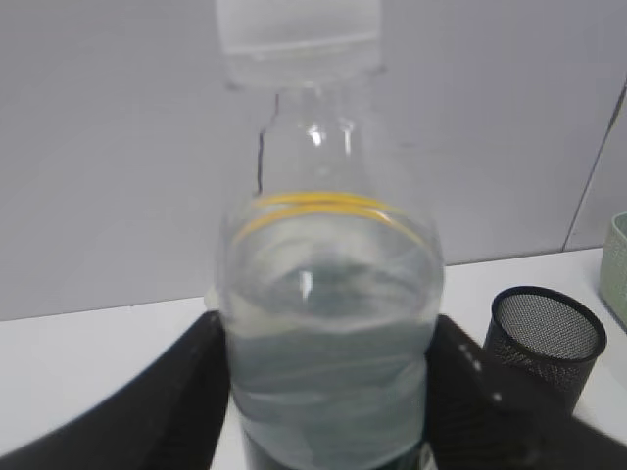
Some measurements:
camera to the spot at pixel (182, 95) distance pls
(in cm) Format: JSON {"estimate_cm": 41.0}
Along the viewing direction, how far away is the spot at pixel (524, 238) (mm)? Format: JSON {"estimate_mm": 605}
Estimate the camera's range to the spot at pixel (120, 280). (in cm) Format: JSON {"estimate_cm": 49.2}
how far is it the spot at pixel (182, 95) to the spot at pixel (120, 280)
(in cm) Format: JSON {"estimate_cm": 20.5}
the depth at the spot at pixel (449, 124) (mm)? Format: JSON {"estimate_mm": 494}
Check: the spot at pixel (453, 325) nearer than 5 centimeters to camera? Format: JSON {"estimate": false}
